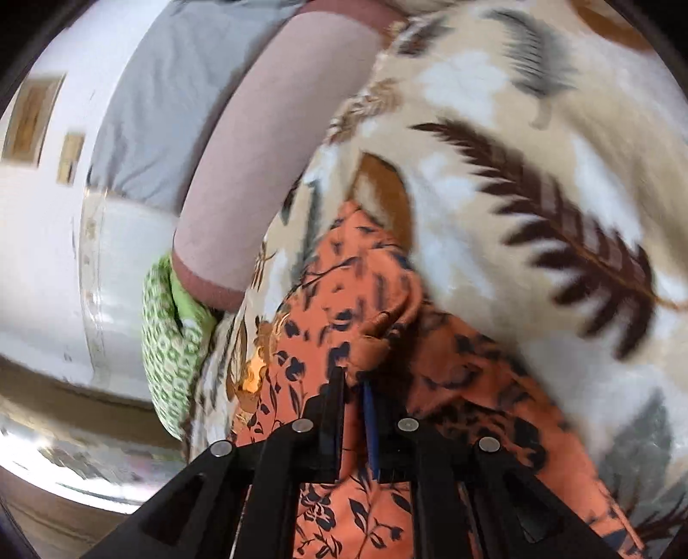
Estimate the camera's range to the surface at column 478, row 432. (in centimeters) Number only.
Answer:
10
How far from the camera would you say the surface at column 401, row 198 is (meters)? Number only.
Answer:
0.21
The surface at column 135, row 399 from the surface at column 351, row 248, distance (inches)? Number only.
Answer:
54
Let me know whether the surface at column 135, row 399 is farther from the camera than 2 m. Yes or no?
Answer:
no
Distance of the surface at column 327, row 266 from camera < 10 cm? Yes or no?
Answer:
no
